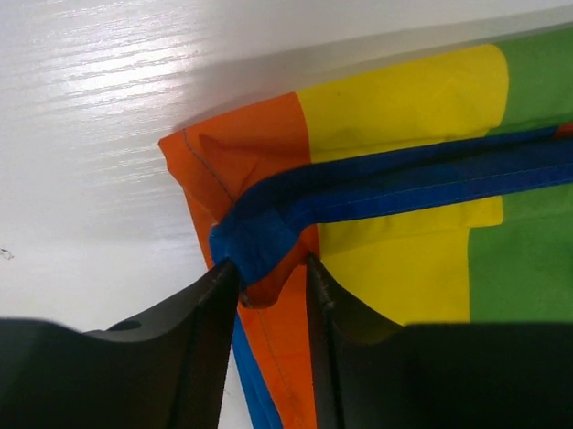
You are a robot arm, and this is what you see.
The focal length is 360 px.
- the spot at (448, 250) camera range: 154 mm
- the spot at (492, 248) to the spot at (200, 331) dist: 135 mm
- camera-to-spot at (507, 168) distance: 132 mm
